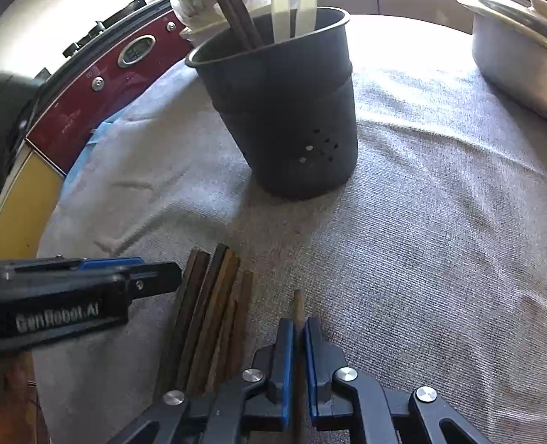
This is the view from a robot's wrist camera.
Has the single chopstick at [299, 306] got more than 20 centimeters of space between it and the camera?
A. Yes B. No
B
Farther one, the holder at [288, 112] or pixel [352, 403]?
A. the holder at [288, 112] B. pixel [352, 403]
A
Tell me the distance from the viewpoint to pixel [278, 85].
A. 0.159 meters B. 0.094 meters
B
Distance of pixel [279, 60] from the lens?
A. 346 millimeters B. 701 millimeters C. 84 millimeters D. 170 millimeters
C
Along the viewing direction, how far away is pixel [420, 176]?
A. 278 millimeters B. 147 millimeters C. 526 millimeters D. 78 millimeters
B
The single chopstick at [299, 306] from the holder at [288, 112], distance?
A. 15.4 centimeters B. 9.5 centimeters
B
